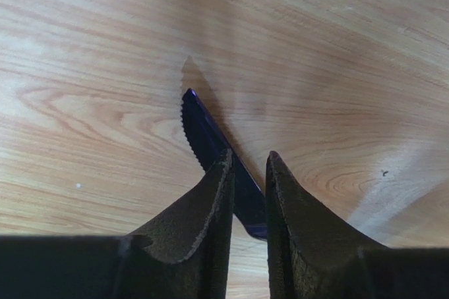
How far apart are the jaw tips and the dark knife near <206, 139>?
18 millimetres
